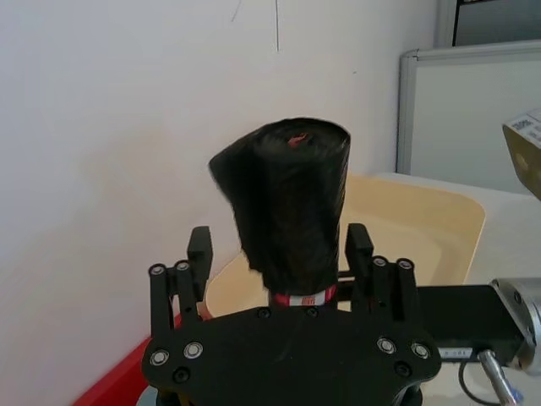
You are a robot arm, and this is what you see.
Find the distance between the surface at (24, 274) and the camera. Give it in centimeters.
25.6

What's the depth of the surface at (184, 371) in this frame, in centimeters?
9.6

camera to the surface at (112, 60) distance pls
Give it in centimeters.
27.7

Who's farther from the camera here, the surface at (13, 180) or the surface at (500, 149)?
surface at (500, 149)

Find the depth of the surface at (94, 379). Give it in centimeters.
32.1

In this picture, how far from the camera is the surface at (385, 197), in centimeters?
56.6

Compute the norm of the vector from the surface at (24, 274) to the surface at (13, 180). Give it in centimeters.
7.4

